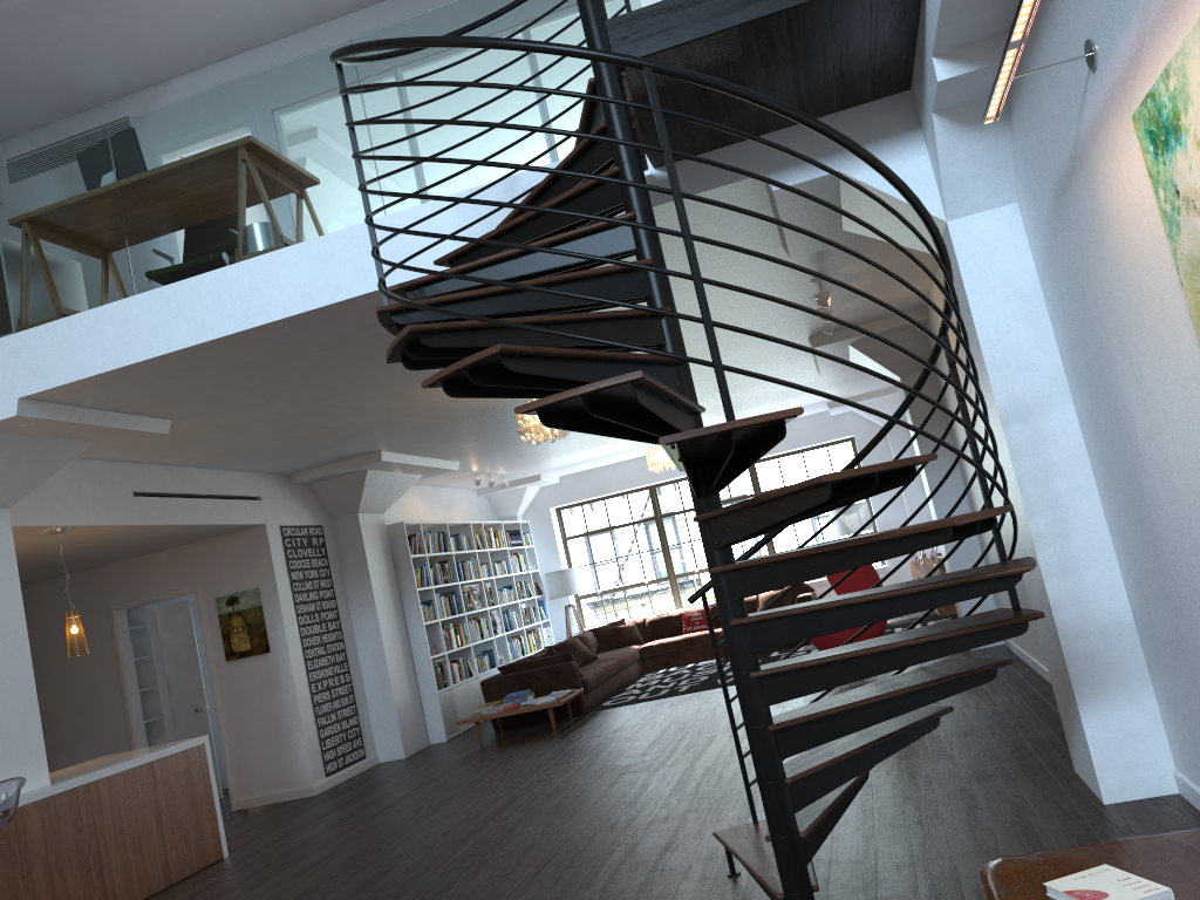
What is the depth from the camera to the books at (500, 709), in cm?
1046.5
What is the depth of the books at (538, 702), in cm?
1036.8
